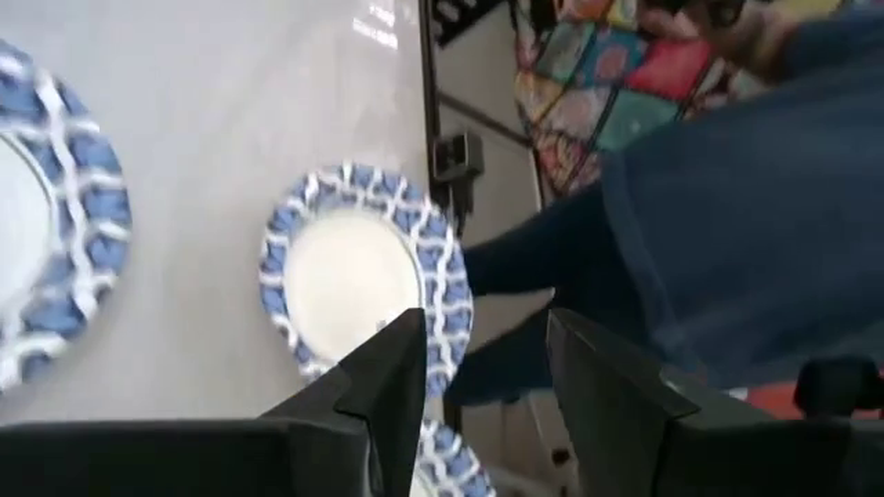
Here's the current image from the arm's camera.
The TCP must translate sideways to align with the patterned bowl at (361, 287), by 3.0 inches left.
Projected onto the approach axis, the distance from the fingertips to the patterned bowl at (361, 287) comes to 8.6 inches.
